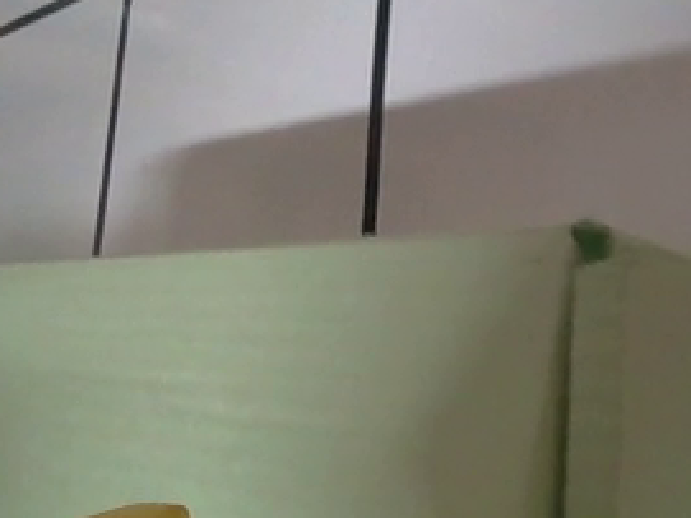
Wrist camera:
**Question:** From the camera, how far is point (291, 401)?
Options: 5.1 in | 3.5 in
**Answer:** 5.1 in

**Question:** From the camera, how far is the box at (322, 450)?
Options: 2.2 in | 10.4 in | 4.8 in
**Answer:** 4.8 in

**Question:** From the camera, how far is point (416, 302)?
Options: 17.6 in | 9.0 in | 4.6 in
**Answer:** 4.6 in

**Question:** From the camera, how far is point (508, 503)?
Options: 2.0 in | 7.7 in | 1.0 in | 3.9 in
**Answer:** 3.9 in

